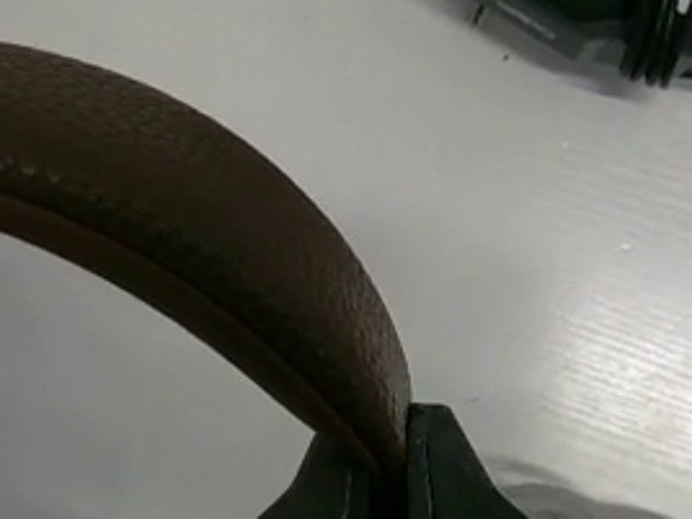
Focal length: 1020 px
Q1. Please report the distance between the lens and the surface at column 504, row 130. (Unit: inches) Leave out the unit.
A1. 14.7

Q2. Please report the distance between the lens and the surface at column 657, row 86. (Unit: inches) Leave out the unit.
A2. 12.9

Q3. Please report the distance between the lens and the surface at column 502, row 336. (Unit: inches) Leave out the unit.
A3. 14.4

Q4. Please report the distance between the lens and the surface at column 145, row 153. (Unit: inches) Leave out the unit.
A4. 4.1

